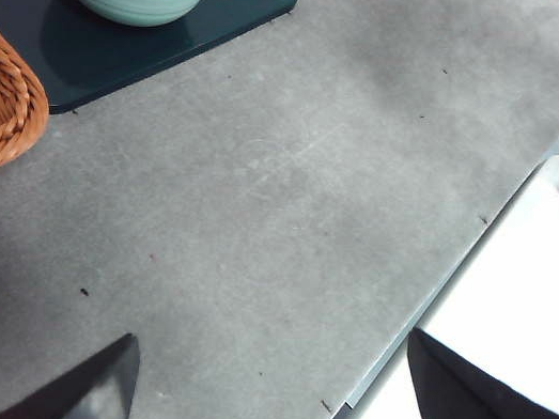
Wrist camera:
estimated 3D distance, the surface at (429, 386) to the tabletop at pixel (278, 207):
9.7 in.
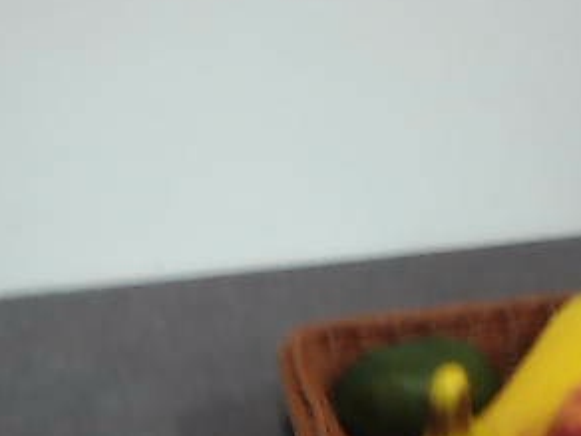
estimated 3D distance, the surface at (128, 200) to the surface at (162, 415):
9.7 in.
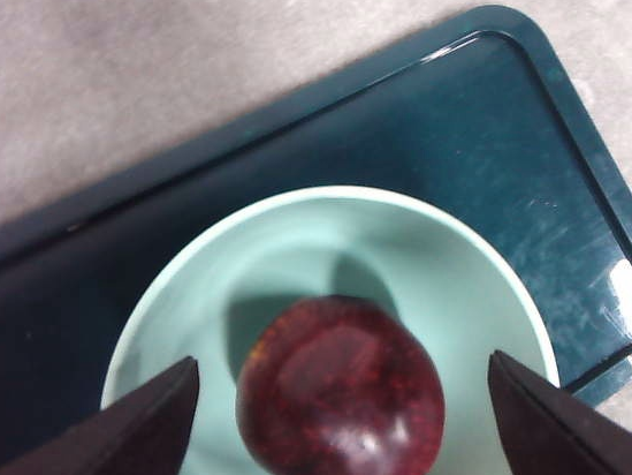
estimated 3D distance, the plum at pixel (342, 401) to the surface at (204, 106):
4.8 in.
